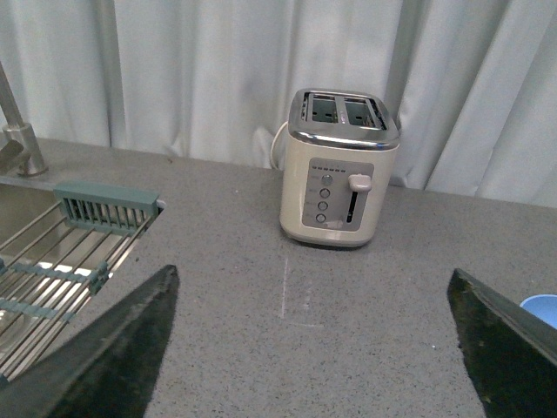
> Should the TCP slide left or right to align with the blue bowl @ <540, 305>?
Right.
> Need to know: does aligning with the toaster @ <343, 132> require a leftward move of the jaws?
No.
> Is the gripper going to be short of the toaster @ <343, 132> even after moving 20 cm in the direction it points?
Yes.
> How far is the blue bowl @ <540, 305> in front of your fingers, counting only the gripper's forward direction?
22.1 cm.
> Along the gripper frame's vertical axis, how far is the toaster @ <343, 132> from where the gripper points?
6.6 cm down.
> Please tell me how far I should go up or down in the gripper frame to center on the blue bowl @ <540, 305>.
23.1 cm down.
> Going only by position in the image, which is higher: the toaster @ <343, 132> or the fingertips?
The toaster @ <343, 132>.
